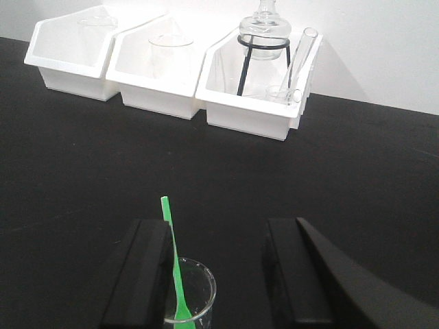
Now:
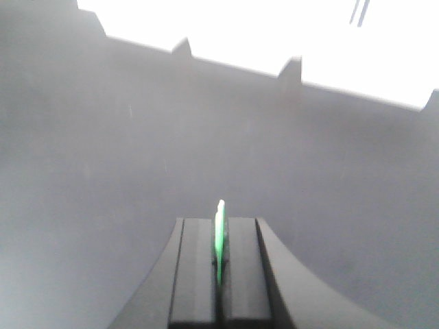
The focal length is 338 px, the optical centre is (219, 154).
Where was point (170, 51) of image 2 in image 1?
[104, 99]
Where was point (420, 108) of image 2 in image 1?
[283, 139]
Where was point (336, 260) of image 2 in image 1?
[230, 226]
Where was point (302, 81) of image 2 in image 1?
[208, 122]
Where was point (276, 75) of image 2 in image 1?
[190, 118]
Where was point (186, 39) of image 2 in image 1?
[119, 93]
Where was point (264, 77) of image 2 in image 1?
[181, 120]
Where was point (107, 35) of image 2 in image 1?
[47, 86]
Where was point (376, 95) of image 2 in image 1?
[257, 130]
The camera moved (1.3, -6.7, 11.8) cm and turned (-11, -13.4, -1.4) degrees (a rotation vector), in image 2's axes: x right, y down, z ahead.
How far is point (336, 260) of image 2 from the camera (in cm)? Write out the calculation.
Same point in image 1: (230, 226)
Lens distortion: small
Without the rotation = (230, 226) rotated by (11, 13.4, 1.4) degrees = (309, 162)
Shift in y = 162 − 260 = -98 px
Pixels from centre = 162 − 154 = 8 px
Depth = (focal length × move down − pixels from centre × move ahead) ÷ shift = (338 × (-6.7) − 8 × 11.8) ÷ (-98) = (-2264.6 − 94.4) ÷ (-98) = -2359 ÷ (-98) = 24.1 cm
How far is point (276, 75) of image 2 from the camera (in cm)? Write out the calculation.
Same point in image 1: (190, 118)
Lens distortion: small
Without the rotation = (190, 118) rotated by (11, 13.4, 1.4) degrees = (272, 50)
Shift in y = 50 − 75 = -25 px
Pixels from centre = 50 − 154 = -104 px
Depth = (focal length × move down − pixels from centre × move ahead) ÷ shift = (338 × (-6.7) − (-104) × 11.8) ÷ (-25) = (-2264.6 − (-1227.2)) ÷ (-25) = -1037.4 ÷ (-25) = 41.5 cm
